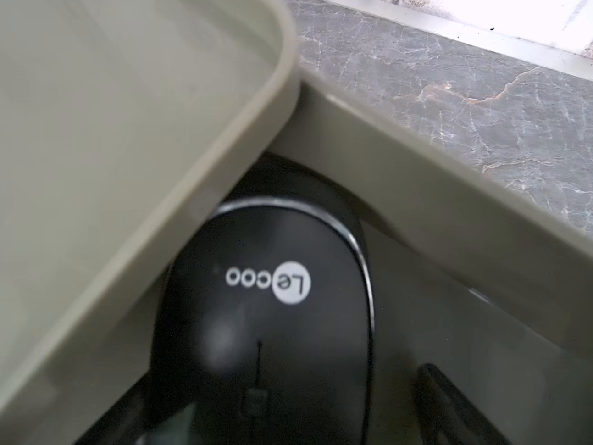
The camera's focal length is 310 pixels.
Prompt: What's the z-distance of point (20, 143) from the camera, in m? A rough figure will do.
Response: 0.07 metres

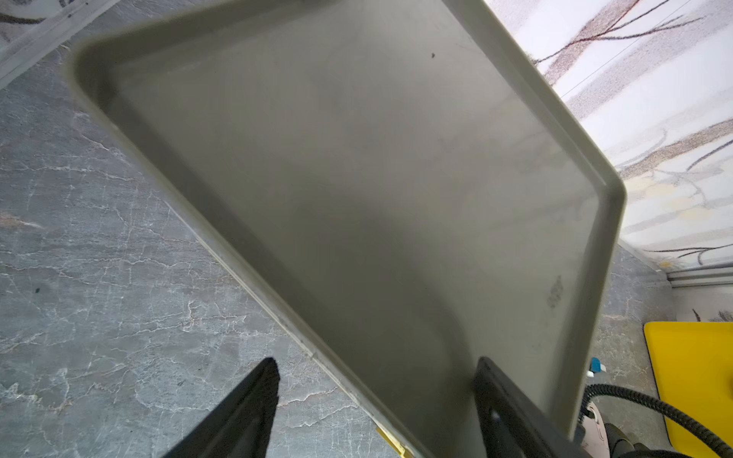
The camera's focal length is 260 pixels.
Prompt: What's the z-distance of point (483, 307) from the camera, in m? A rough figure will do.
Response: 0.11 metres

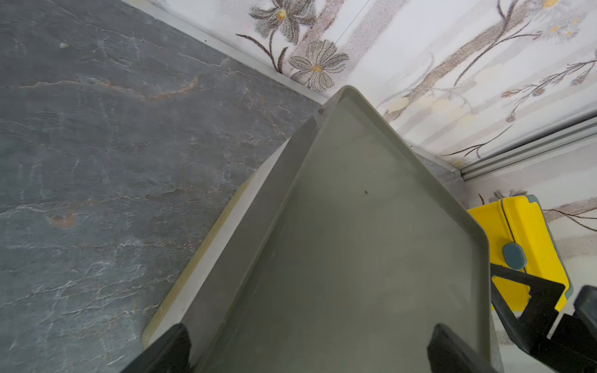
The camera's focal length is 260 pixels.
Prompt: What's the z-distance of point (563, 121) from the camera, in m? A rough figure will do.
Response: 0.62 metres

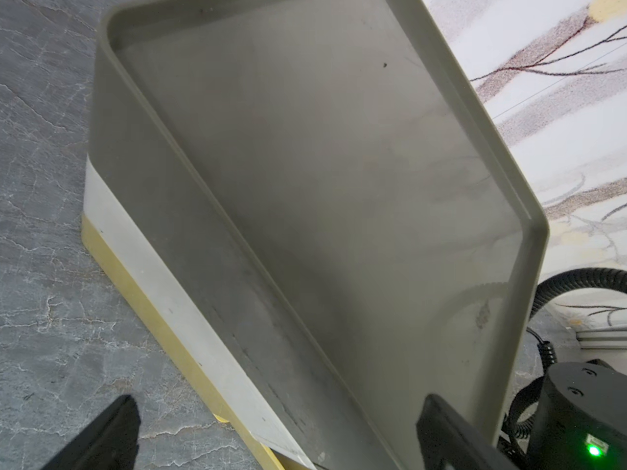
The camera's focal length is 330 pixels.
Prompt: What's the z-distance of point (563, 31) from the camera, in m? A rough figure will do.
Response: 0.41 metres

